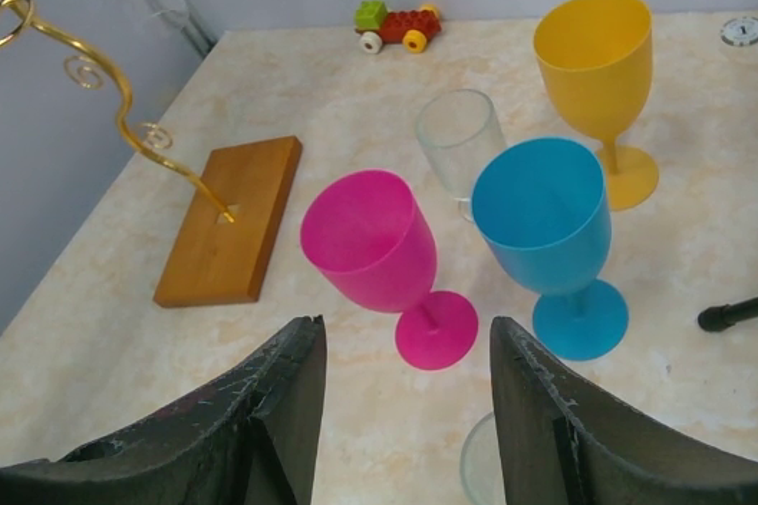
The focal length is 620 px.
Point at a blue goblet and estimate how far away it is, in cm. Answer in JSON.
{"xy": [539, 204], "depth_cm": 42.2}
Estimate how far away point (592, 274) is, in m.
0.39
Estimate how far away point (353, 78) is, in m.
0.78
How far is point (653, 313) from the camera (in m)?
0.48
